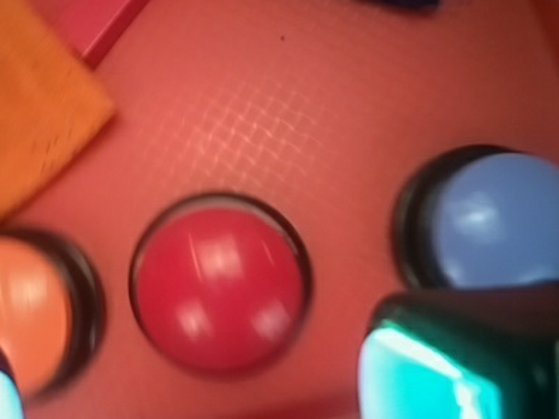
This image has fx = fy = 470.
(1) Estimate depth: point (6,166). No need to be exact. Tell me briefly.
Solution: 219 mm from the camera.
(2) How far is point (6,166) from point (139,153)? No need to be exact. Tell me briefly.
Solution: Straight line: 69 mm.
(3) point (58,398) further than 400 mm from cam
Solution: no
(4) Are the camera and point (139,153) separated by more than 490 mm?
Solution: no
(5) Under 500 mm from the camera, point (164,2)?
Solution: yes
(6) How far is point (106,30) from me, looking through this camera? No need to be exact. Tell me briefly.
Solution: Close to 232 mm.
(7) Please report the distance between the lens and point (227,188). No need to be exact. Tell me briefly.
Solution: It's 240 mm away.
